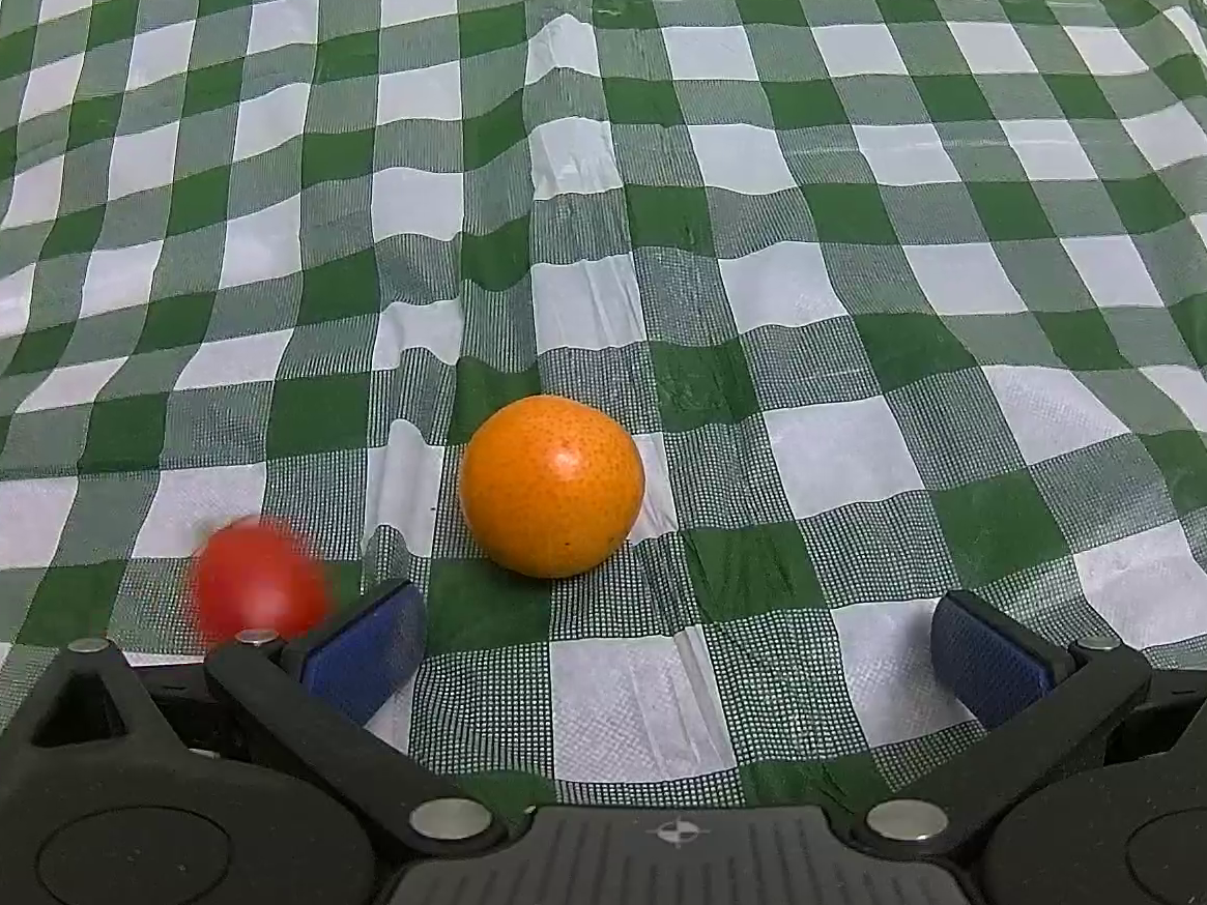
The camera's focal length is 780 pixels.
width of the orange at (551,484)? Roughly is fine.
4 centimetres
Which is closer to the camera if you compare the orange at (551,484) and the small red tomato at (259,576)?
(A) the small red tomato
(B) the orange
A
Measure how far the small red tomato at (259,576) and the orange at (551,484) are from each other.
(A) 6 centimetres
(B) 3 centimetres
A
